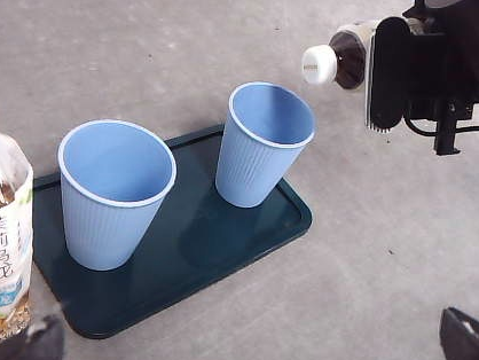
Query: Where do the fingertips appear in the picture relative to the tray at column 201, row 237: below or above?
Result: The fingertips appear below the tray at column 201, row 237 in the picture.
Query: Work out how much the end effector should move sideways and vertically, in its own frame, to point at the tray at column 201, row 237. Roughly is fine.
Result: Move the gripper 2 inches to the left and 6 inches down.
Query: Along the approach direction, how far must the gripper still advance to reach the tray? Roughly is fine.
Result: Roughly 14 inches ahead of the tips.
